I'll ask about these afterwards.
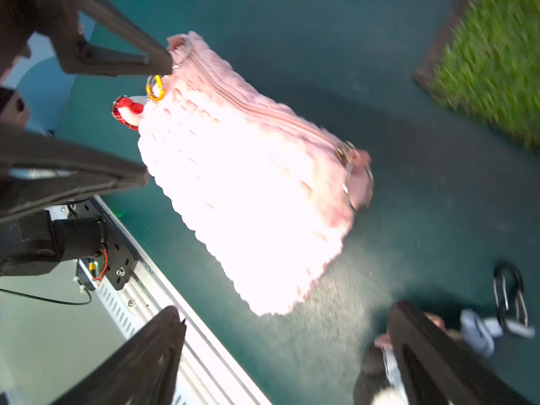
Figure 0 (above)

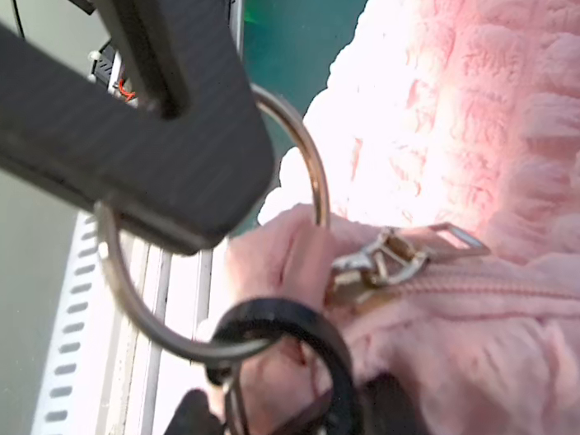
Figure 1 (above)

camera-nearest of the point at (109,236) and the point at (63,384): The point at (109,236).
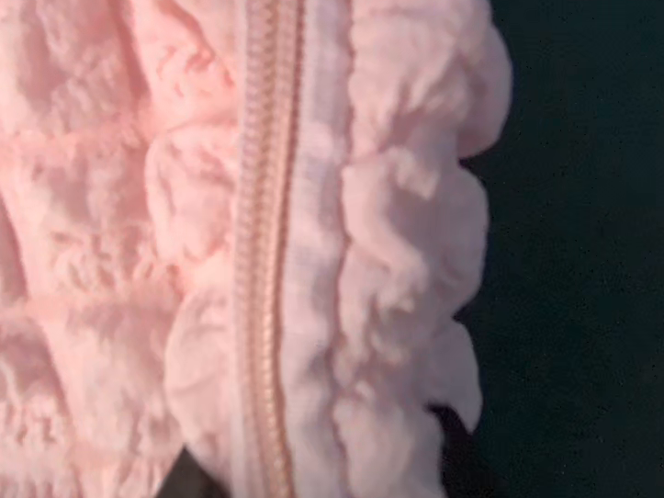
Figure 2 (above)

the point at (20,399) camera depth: 10.6 centimeters.
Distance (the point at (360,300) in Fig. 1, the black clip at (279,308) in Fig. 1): 2.1 centimeters.
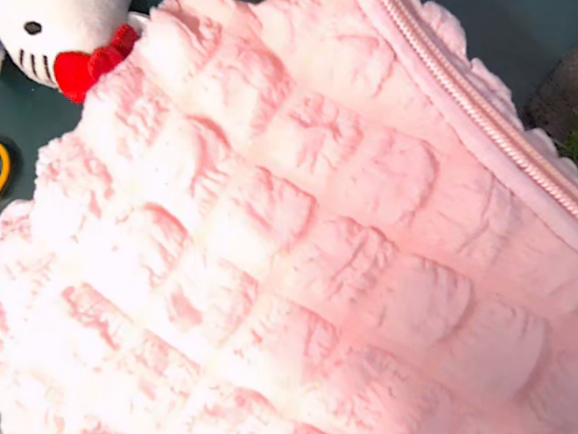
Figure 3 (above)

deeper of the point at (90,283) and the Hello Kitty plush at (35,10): The Hello Kitty plush at (35,10).
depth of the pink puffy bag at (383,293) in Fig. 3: 16.1 centimeters.
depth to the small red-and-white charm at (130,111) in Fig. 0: 29.6 centimeters.
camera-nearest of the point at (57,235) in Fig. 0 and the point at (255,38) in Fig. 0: The point at (255,38) in Fig. 0.
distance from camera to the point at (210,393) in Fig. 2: 7.8 centimeters.
